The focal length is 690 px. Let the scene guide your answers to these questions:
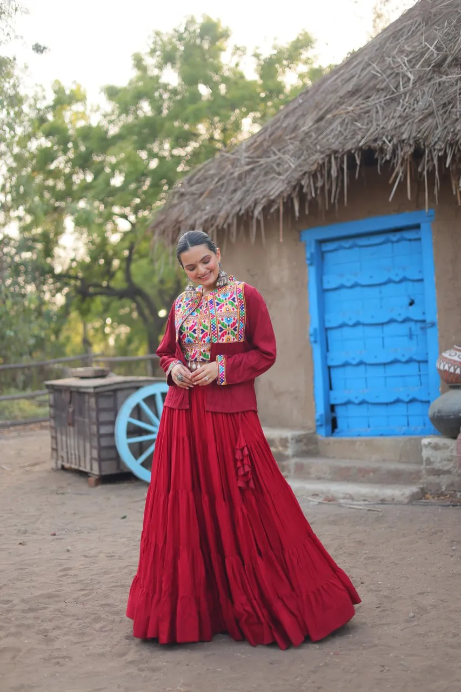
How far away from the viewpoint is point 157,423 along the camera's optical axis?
21.7ft

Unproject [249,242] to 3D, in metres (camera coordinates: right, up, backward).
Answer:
(0.19, 1.01, -6.79)

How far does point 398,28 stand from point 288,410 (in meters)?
3.70

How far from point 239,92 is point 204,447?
15.1 meters

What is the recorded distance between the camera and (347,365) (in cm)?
628

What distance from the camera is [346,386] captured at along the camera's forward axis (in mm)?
6297

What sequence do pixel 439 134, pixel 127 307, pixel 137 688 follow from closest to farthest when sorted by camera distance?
pixel 137 688 → pixel 439 134 → pixel 127 307

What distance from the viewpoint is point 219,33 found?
17828 millimetres

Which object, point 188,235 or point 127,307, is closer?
point 188,235

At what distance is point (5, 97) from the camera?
352 inches

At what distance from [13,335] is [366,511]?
34.2 ft

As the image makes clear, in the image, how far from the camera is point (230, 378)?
9.50 feet

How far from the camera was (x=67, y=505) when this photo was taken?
19.6ft

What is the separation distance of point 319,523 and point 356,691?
2.53 meters

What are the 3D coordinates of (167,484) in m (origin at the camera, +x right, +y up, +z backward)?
(-0.27, -0.58, -2.92)

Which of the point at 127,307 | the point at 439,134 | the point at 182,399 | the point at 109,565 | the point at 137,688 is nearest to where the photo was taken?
the point at 137,688

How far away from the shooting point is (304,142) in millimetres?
6062

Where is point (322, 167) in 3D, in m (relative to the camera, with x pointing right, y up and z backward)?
(0.77, 1.49, -5.78)

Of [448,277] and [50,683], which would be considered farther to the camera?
[448,277]

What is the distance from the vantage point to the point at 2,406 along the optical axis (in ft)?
43.2

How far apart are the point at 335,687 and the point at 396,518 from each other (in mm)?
2590

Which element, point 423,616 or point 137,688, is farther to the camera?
point 423,616

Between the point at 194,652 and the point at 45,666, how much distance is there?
1.92 feet
